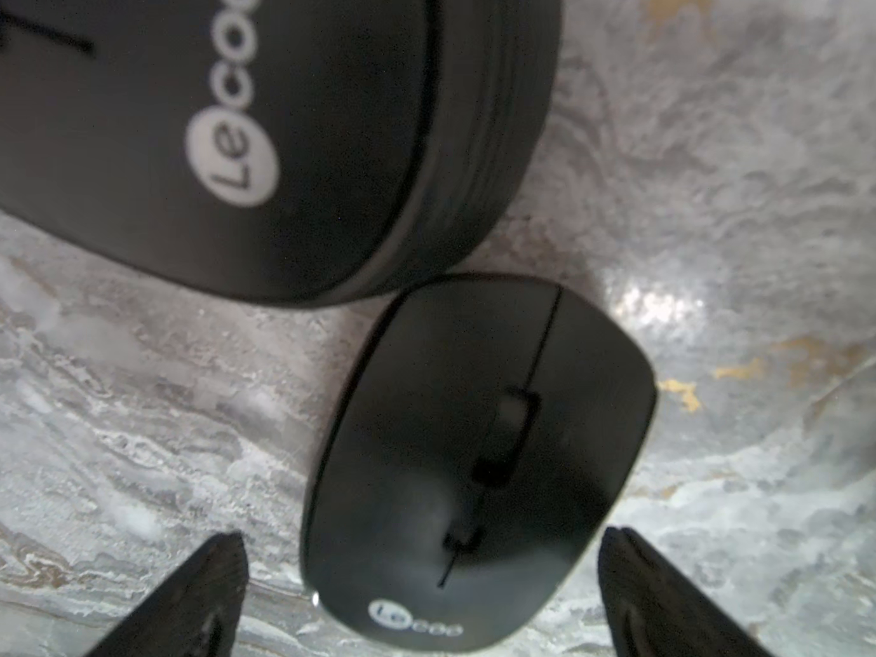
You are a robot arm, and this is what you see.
**Question:** If your eyes travel down the frame, which of the rounded black plastic mouse seen at 252,99 or the small black mouse seen at 490,427 is the final one they meet?
**Answer:** the small black mouse

**Question:** If a robot used the small black mouse seen at 490,427's position as its estimate of where the rounded black plastic mouse seen at 252,99 is, which way would that estimate be off in the image, right or left?
**Answer:** right

**Question:** To swap the places of the small black mouse seen at 490,427 and the rounded black plastic mouse seen at 252,99, which way in the image must the small black mouse seen at 490,427 move, left or right?
**Answer:** left

**Question:** If a level laser beam moves downward across the image from its top, which of the small black mouse seen at 490,427 or the rounded black plastic mouse seen at 252,99 does it cross first?
**Answer:** the rounded black plastic mouse

**Question:** Comparing closeness to the camera, which of these claims is a mistake: the small black mouse seen at 490,427 is nearer or the rounded black plastic mouse seen at 252,99 is nearer?
**Answer:** the small black mouse is nearer

